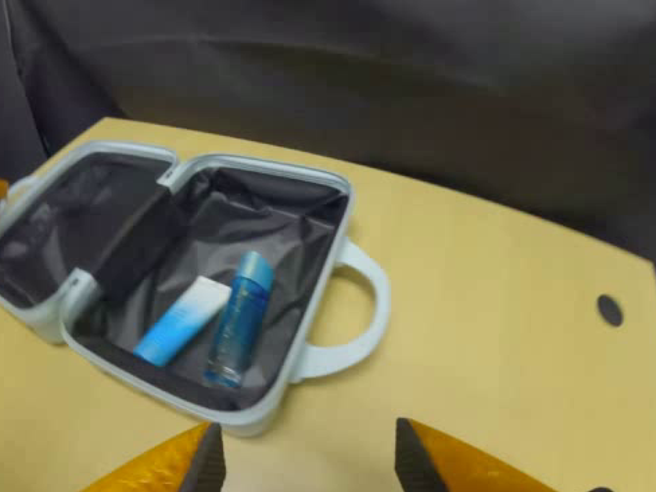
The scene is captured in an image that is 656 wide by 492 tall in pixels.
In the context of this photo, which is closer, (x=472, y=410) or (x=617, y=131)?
(x=472, y=410)

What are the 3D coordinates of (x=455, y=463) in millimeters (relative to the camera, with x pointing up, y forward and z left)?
(-74, 110, -39)

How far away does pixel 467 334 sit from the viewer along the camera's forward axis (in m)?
0.43

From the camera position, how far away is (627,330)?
420 millimetres

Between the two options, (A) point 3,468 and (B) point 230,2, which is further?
(B) point 230,2

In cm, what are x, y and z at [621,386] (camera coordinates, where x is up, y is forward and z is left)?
(-17.0, 36.2, -32.4)

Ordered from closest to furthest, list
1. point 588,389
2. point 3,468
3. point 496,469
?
point 496,469, point 3,468, point 588,389

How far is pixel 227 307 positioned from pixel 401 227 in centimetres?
26.4

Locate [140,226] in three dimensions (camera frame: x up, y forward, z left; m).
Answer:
(0.024, 0.411, 0.193)

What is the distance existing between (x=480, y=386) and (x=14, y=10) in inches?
37.10

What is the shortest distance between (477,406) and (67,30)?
798 millimetres

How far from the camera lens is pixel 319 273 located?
16.45 inches

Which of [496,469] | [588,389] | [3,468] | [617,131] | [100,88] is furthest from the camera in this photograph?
[100,88]

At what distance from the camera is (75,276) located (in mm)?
348

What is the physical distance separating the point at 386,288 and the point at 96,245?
0.30 metres

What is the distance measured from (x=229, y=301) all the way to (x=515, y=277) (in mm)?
336

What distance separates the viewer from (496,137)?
1.722 feet

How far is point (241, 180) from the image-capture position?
50.9 centimetres

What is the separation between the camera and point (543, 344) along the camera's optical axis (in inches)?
16.13

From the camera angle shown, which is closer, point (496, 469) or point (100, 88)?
point (496, 469)

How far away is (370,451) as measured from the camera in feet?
1.09

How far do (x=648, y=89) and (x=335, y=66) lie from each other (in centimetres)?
42.0

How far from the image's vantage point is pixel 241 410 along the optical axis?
0.966 feet
